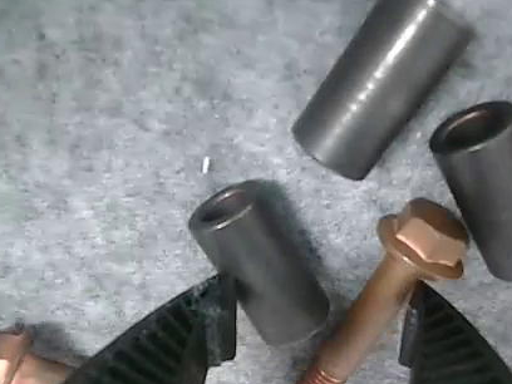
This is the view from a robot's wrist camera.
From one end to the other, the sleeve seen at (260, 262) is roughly 38 mm.
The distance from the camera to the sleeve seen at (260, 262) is 116 mm.
